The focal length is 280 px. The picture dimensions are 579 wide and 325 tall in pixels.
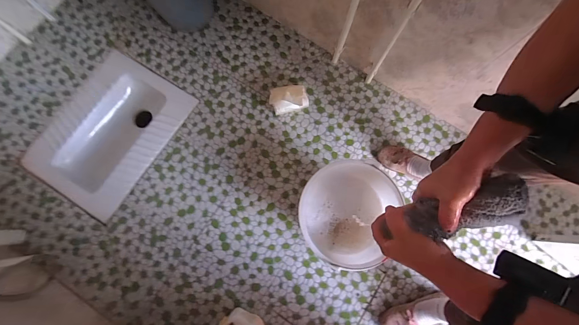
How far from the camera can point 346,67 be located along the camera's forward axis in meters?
1.111

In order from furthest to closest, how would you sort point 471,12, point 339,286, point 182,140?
point 182,140 → point 339,286 → point 471,12

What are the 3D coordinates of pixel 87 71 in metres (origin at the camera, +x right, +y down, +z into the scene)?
(-0.777, -0.349, 1.072)

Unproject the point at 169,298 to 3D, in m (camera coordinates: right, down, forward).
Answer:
(-0.393, 0.447, 0.912)

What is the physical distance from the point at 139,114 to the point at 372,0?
956 mm

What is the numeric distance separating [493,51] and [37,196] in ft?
4.904

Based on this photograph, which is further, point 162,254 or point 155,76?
point 155,76

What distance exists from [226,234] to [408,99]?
855 mm

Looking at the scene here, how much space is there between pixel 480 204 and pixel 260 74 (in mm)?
919

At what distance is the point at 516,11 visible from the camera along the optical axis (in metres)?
0.611

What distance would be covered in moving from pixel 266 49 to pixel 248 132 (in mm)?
354

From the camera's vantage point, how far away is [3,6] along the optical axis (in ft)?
3.161

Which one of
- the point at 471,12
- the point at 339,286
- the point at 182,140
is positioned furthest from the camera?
the point at 182,140

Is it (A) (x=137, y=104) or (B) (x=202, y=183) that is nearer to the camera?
(B) (x=202, y=183)

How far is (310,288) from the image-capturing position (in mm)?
923

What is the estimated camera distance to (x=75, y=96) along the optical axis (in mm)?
1060

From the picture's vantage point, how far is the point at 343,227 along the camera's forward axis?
857mm

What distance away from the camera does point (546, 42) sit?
30.3 cm

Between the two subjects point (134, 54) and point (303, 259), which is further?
point (134, 54)

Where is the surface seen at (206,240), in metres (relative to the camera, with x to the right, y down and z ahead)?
(-0.284, 0.270, 0.957)

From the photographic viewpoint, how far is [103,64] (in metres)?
1.081

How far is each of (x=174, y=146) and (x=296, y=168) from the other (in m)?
0.458

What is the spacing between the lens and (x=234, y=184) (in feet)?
3.282
